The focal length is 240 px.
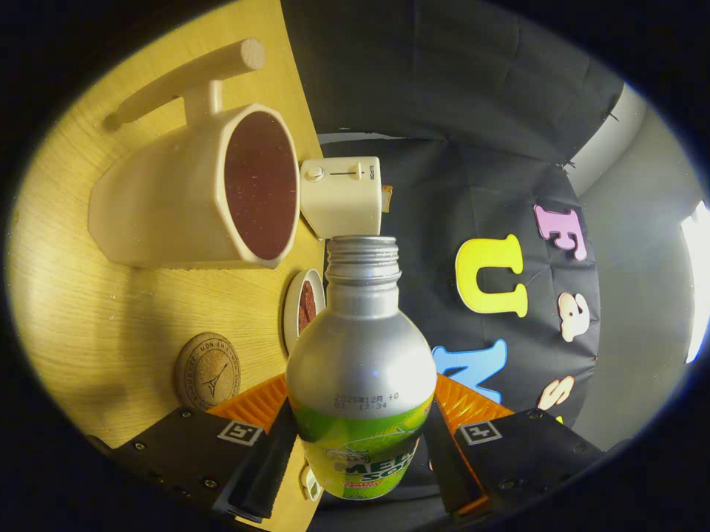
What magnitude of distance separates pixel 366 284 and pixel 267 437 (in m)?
0.080

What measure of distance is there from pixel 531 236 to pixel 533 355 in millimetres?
516

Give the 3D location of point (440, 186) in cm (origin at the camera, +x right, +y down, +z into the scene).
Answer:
(31.7, -34.3, 82.3)

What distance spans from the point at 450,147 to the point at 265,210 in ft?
3.524

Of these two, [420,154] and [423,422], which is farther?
[420,154]

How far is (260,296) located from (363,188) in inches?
10.90

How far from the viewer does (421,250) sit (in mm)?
748

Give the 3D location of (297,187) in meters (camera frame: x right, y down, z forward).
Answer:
(-0.030, -0.047, 0.119)

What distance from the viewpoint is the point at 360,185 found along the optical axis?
1.369 feet

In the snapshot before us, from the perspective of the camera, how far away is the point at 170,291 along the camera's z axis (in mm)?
140

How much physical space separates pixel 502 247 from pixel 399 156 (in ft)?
1.853

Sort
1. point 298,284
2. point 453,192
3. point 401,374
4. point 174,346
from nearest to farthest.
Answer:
point 401,374, point 174,346, point 298,284, point 453,192

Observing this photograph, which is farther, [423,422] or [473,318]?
[473,318]

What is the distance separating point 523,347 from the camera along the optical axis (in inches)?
25.20

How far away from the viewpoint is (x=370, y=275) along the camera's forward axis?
0.088 metres

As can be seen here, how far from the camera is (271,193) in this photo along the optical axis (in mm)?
112

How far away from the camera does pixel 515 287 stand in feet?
2.316

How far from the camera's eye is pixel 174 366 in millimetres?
125

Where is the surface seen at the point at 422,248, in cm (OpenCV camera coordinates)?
(21.5, -6.5, 75.0)

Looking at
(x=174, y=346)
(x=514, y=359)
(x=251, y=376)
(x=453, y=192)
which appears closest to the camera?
(x=174, y=346)

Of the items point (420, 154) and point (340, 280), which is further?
point (420, 154)

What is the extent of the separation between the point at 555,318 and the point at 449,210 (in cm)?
63.3

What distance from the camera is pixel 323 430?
0.254 feet
